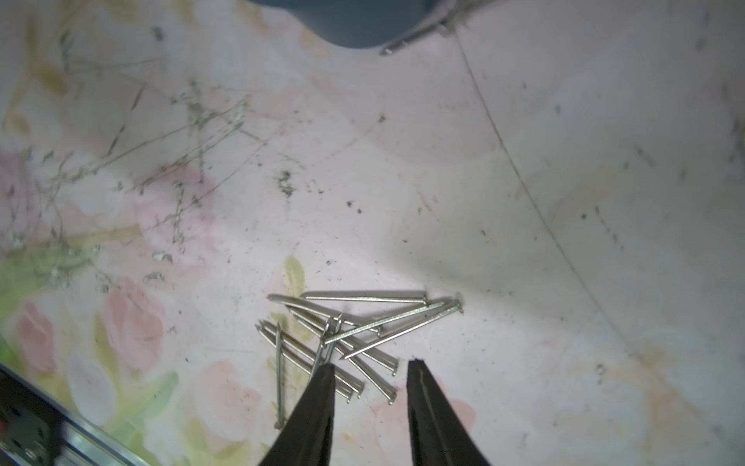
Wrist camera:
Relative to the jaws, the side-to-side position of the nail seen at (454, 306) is 1.7 inches to the right.
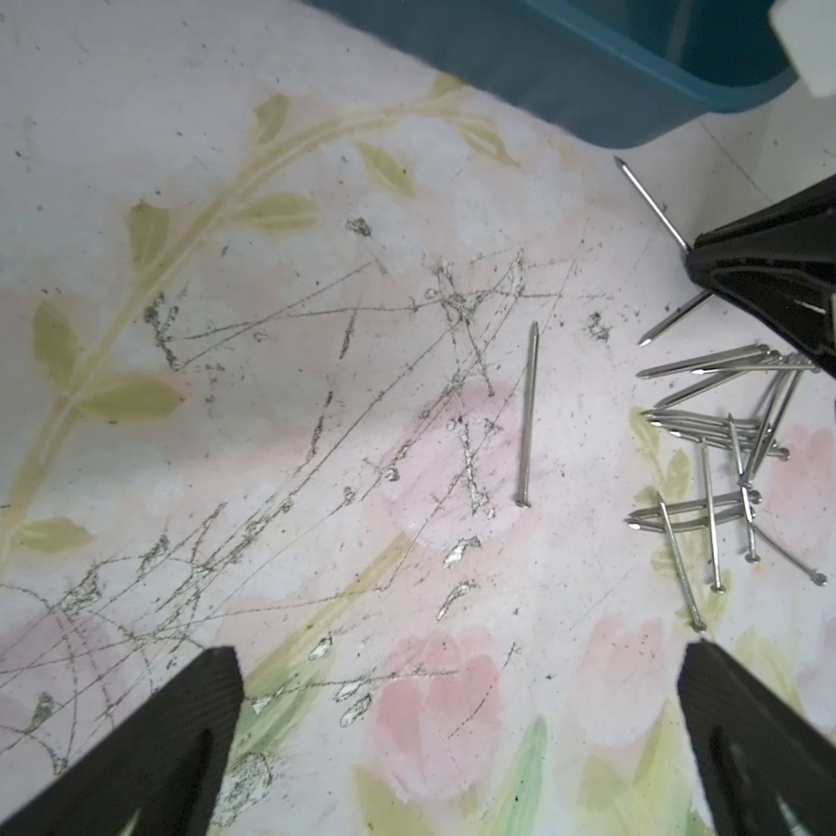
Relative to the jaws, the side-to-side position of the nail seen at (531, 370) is 1.2 inches to the right.
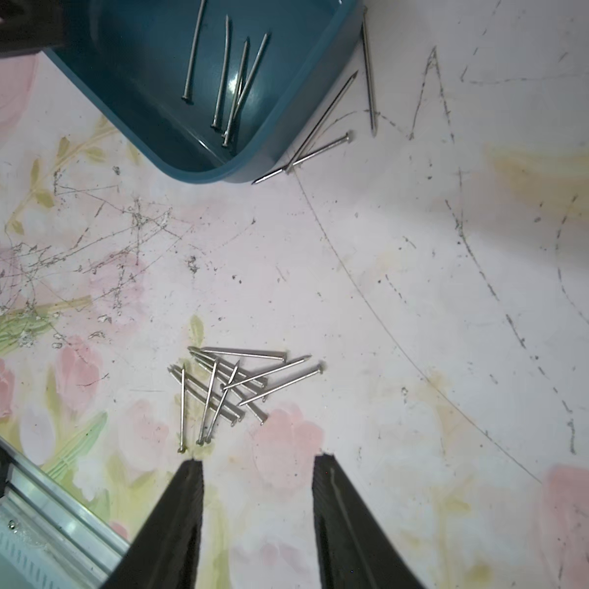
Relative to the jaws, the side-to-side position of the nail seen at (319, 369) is 1.8 inches to the right.
